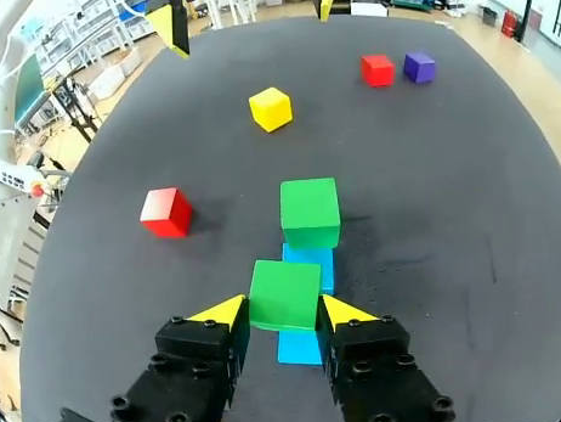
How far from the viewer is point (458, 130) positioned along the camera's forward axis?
0.219 m

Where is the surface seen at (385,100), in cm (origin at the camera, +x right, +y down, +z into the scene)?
(11.9, -12.6, 25.6)

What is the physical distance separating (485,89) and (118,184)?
504 millimetres

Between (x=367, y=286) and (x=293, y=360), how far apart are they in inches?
2.86

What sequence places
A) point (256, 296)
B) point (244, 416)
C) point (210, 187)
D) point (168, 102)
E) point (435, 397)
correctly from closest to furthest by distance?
point (435, 397) → point (256, 296) → point (244, 416) → point (210, 187) → point (168, 102)

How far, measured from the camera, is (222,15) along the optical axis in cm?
278.0

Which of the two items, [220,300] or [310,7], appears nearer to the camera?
[220,300]

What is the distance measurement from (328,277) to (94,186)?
30.1cm

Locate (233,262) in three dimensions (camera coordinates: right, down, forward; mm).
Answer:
(-35, 38, 188)

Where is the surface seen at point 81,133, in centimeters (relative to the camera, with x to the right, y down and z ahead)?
(-120.0, -45.4, 115.0)

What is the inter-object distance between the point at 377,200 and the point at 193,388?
0.596 feet

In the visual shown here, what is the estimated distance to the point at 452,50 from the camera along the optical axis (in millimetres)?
313

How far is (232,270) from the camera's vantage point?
0.185 metres

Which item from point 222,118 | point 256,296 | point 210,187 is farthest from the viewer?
point 222,118

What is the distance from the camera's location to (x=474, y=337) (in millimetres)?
125

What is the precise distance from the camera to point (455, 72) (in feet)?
0.905

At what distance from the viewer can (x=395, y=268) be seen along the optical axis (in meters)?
0.165

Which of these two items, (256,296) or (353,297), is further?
(353,297)

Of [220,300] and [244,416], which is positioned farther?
[220,300]

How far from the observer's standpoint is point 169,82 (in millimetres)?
364

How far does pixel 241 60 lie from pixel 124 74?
9.802ft

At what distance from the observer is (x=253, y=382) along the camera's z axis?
0.141 m

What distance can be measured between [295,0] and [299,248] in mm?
4162
